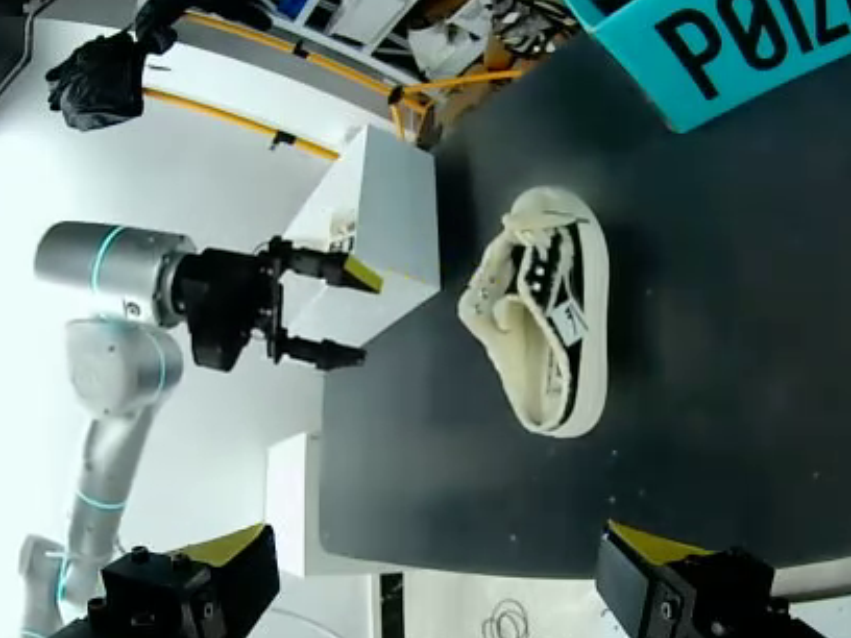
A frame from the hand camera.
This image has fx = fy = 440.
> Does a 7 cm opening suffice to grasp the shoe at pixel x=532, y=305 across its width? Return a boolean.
False
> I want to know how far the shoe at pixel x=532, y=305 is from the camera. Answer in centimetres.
Around 35.4 cm
